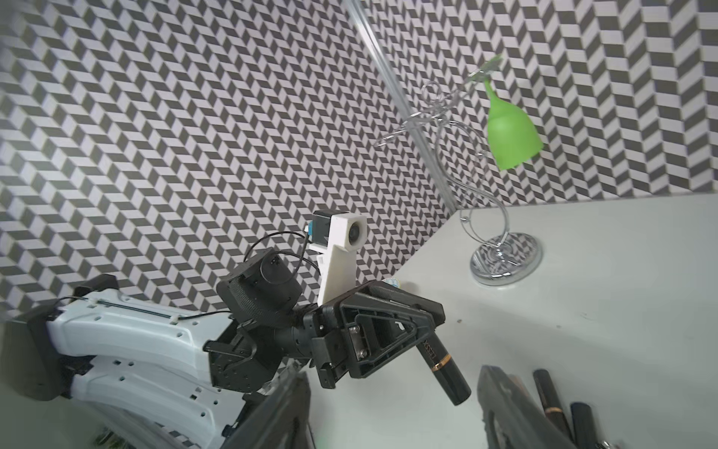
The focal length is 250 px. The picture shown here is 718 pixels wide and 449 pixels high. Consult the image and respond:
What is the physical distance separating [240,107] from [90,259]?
0.421m

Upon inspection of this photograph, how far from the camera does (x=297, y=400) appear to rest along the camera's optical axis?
8.3 cm

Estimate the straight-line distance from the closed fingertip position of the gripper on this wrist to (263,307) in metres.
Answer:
0.203

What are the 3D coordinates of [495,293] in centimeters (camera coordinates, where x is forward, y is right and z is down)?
(49.2, 22.8, 10.6)

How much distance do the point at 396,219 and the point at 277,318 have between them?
60.7 centimetres

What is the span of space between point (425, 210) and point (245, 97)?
0.606 meters

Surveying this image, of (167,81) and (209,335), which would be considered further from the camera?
(167,81)

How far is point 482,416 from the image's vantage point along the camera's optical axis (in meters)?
0.333

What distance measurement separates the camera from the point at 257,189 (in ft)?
2.047

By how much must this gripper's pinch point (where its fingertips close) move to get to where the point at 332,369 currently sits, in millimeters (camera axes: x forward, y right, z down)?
(123, -41, 59)

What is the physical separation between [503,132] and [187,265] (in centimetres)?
71.1

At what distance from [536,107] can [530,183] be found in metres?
0.177

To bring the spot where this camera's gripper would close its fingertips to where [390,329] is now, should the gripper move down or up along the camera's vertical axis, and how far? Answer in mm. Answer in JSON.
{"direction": "down", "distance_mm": 25}

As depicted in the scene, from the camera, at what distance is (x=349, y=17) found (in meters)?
0.699

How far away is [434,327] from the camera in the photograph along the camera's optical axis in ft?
0.636

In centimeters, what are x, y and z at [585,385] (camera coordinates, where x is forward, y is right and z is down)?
(30.0, 24.7, 16.8)

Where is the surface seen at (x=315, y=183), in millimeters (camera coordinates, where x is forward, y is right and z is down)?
(695, -174, -136)

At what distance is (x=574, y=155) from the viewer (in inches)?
20.36

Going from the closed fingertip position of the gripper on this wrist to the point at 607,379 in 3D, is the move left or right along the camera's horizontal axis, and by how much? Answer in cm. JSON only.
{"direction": "right", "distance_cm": 26.7}

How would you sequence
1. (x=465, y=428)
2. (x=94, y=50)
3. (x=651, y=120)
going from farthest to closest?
(x=94, y=50) → (x=651, y=120) → (x=465, y=428)

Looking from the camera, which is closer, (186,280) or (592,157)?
(592,157)

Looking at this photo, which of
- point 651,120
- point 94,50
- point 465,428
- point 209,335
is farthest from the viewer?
point 94,50

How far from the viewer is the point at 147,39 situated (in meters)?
0.509

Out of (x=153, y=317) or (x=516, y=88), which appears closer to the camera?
(x=153, y=317)

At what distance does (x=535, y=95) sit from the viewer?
0.507 m

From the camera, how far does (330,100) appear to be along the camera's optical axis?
2.275ft

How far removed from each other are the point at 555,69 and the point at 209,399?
0.770m
